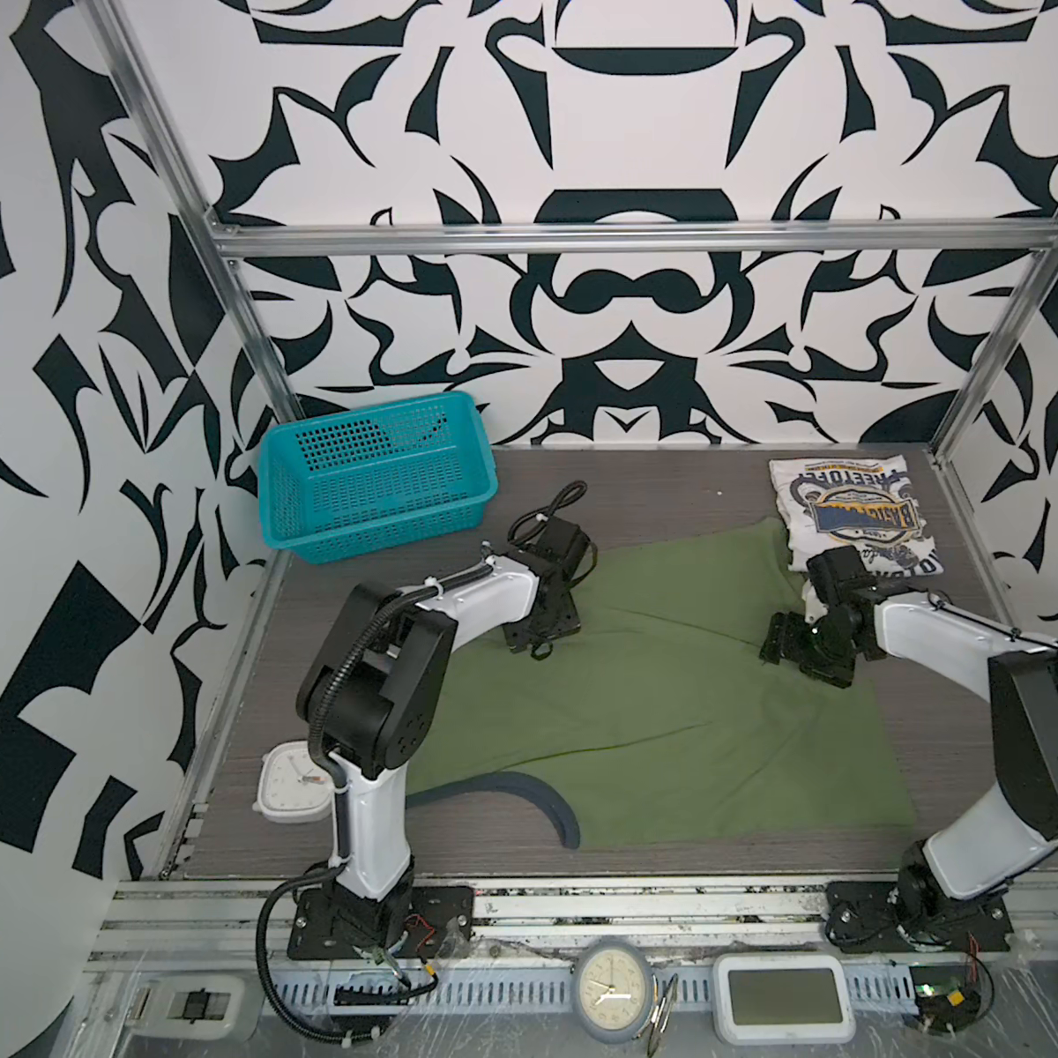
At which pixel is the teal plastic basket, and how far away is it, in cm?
(335, 485), 118.3 cm
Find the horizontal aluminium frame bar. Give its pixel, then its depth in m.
(772, 237), 0.957 m
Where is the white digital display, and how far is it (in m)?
(784, 1000), 0.670 m
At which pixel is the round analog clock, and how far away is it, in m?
(611, 979), 0.680 m
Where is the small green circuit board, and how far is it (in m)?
(952, 993), 0.715 m
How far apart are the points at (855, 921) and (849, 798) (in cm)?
13.7
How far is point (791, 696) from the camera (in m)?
0.923
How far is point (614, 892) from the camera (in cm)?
78.4
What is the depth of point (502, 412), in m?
1.212
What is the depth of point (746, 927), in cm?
75.3
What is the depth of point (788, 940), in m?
0.740
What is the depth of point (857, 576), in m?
0.777
